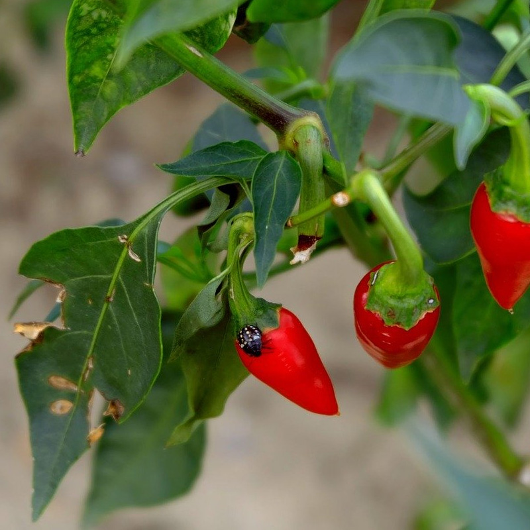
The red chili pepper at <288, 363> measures 11 mm across.
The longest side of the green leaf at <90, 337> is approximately 60 mm.
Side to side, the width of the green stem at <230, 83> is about 4 mm.
